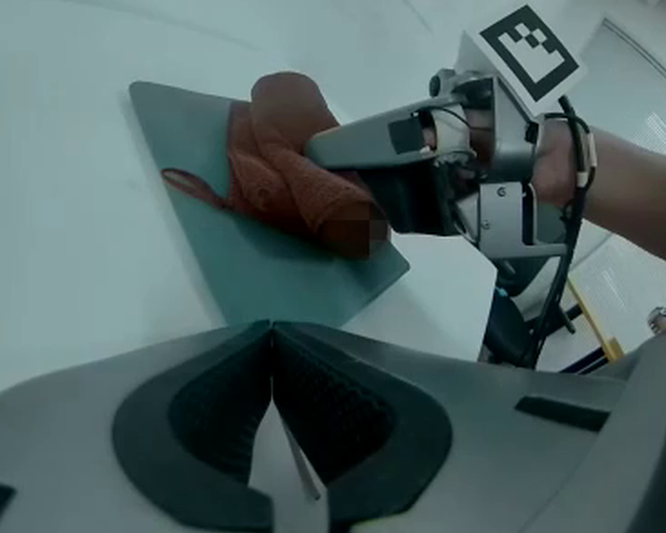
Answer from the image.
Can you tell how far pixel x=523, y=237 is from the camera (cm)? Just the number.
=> 16.9
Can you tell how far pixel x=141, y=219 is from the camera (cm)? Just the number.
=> 11.6
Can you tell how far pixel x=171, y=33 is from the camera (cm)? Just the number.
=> 26.3
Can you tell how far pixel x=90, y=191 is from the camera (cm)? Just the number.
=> 10.2
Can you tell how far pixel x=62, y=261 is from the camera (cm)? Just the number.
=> 8.2
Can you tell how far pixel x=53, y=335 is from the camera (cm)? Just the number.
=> 7.1
